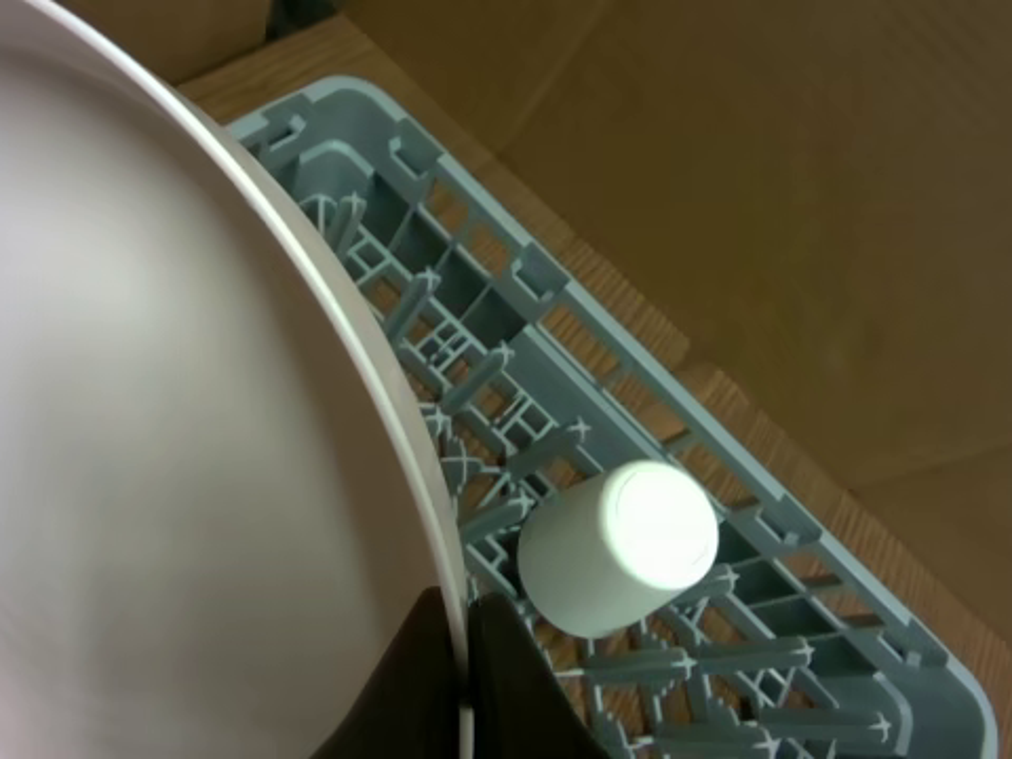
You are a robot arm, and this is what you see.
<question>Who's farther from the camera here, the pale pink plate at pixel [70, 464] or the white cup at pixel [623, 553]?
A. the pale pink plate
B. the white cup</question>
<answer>B</answer>
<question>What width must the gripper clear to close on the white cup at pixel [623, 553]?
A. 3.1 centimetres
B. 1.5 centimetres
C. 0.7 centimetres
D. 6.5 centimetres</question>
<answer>D</answer>
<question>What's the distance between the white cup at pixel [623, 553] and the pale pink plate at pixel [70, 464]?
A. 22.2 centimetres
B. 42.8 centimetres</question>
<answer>A</answer>
